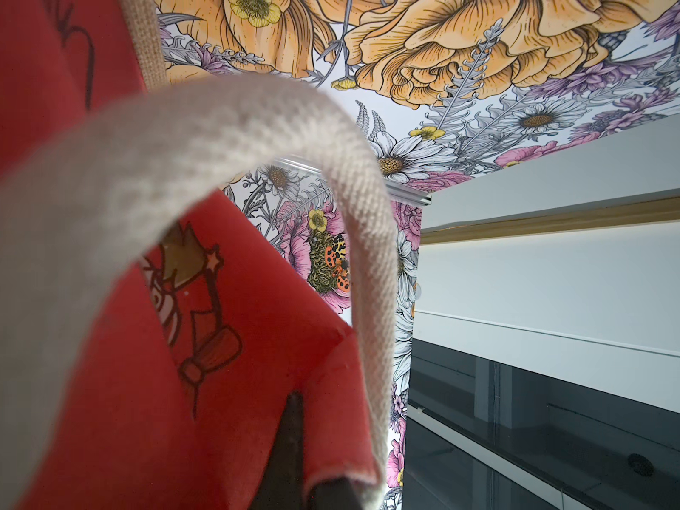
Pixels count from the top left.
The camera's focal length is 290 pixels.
What's the 3D distance the spot at x=421, y=134 to the spot at x=383, y=50? Answer in cm. No need to be exact.
Answer: Straight line: 26 centimeters.
Depth reading at the spot at x=510, y=103? Answer in cm. No need to be exact.
Answer: Roughly 53 centimeters from the viewpoint.
what is distance of the spot at x=502, y=128 to the camera
Answer in cm. No need to be exact.
Answer: Roughly 61 centimeters.
is the spot at x=421, y=134 further away than 30 centimeters from cam
Return a boolean.
Answer: True
What is the direct line distance between the spot at x=505, y=29 and the spot at x=510, y=103? Answer in cm. No need to be exact.
Answer: Just about 17 centimeters.
